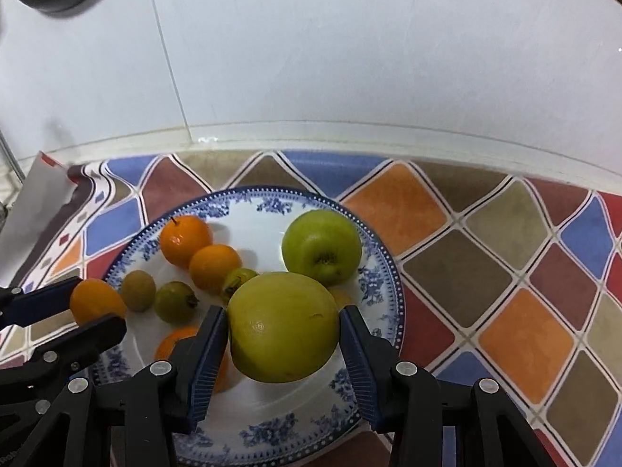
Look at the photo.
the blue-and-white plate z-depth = 12.5 cm
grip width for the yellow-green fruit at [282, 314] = 4.3 cm
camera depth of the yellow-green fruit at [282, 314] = 10.5 cm
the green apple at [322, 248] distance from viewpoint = 16.4 cm
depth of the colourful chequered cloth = 16.2 cm
